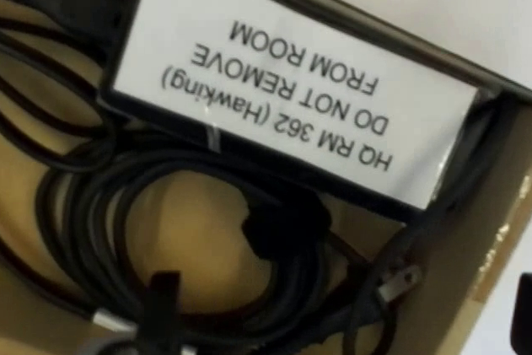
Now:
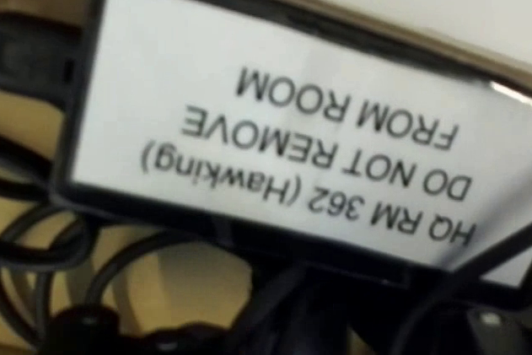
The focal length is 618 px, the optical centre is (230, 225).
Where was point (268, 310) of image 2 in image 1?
moved
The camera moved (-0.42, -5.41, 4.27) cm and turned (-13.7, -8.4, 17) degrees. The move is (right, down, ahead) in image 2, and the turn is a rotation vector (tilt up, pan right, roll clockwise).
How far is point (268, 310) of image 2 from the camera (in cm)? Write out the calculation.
Match in image 1: it moved, so can't triangulate
Estimated depth ≈ 12.5 cm
